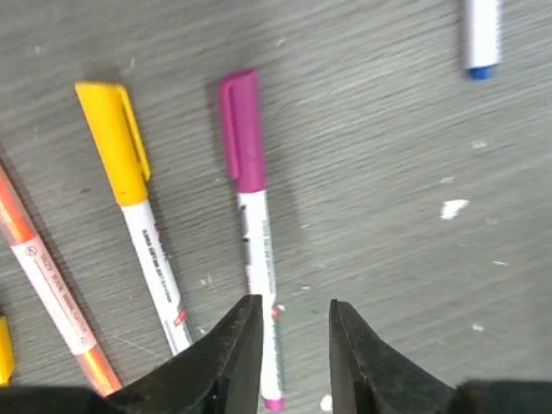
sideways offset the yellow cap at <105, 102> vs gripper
Left: 6.1 cm

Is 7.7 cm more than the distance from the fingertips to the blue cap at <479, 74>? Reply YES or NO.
NO

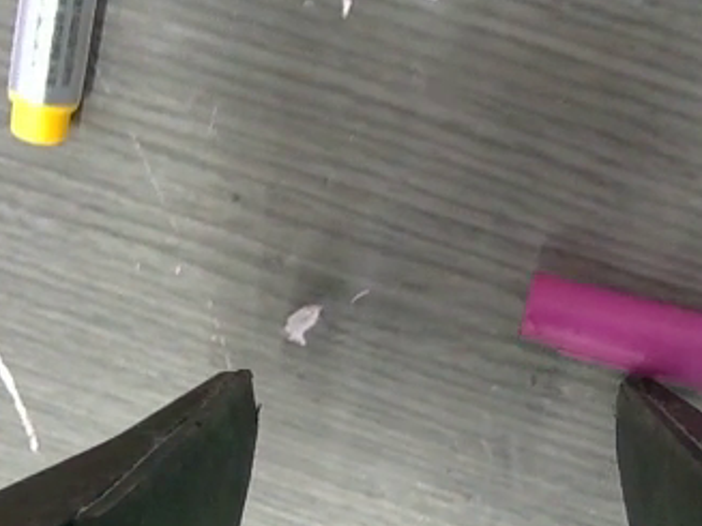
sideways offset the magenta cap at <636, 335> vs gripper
Right: 3.4 cm

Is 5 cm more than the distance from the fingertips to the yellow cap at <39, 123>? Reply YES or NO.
NO

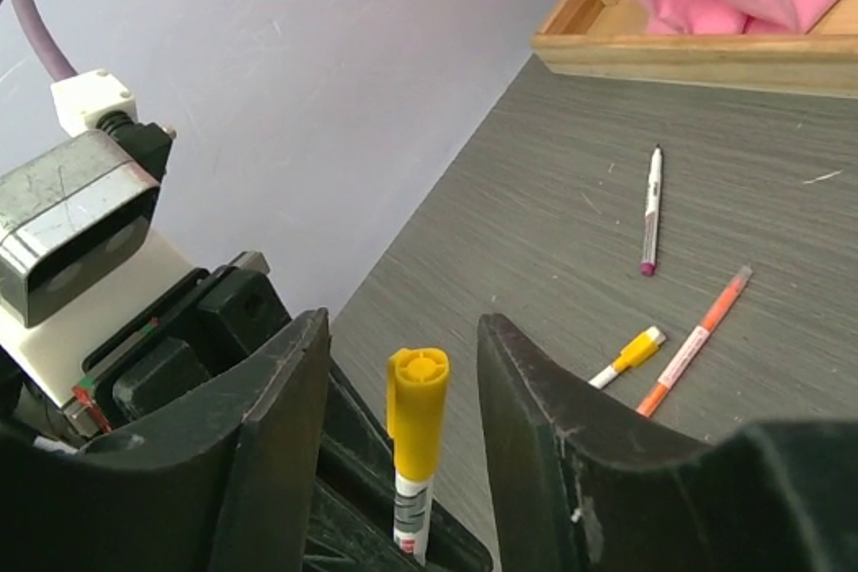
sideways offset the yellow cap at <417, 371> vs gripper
Right: 0.4 cm

